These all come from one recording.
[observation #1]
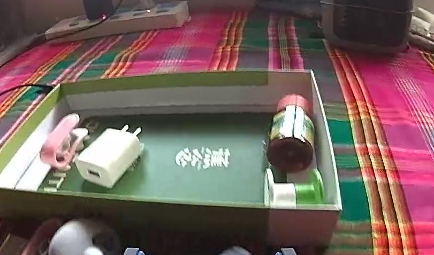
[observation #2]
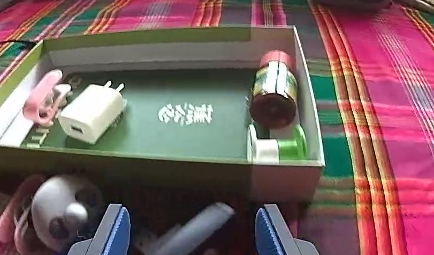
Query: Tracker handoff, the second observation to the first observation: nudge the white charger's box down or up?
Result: down
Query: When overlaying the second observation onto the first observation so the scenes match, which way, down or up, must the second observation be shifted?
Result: down
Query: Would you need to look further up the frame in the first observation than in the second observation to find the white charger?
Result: no
